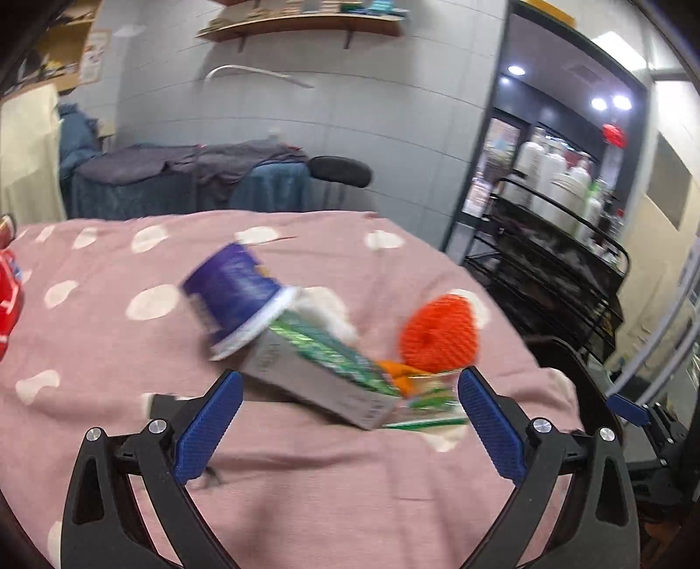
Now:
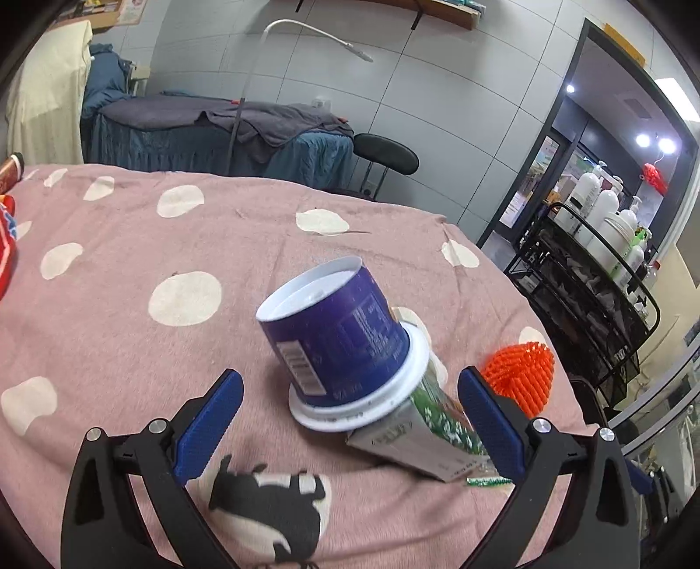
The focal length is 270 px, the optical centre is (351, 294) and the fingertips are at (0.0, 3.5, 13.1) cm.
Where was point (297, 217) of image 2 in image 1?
[238, 235]
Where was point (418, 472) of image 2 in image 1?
[331, 416]
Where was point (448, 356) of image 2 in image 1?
[367, 323]
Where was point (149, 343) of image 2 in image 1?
[128, 334]
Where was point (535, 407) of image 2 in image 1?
[459, 355]
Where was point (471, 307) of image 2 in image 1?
[391, 279]
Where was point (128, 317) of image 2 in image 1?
[112, 321]
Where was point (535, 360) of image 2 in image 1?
[449, 310]
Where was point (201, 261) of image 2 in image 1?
[166, 277]
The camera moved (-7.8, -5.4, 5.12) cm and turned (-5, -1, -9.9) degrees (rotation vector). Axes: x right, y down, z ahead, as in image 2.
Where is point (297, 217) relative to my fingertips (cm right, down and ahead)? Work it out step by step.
Match in image 1: (238, 235)
Lens distortion: too large to triangulate
Estimated depth ≈ 31.9 cm
Right of the camera ≈ -6.6 cm
Down from the camera ≈ -9.5 cm
From the fingertips = (right, down, depth) − fingertips = (-6.6, -9.5, 31.9) − (0.0, 3.5, 13.1) = (-6.6, -13.0, 18.8) cm
Between the fingers? no
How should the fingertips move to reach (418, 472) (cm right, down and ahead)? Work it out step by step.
Match in image 1: (331, 416)
Lens distortion: too large to triangulate
Estimated depth ≈ 16.3 cm
Right of the camera ≈ 4.9 cm
Down from the camera ≈ 13.1 cm
From the fingertips = (right, down, depth) − fingertips = (4.9, 13.1, 16.3) − (0.0, 3.5, 13.1) = (4.9, 9.6, 3.2) cm
Between the fingers? no
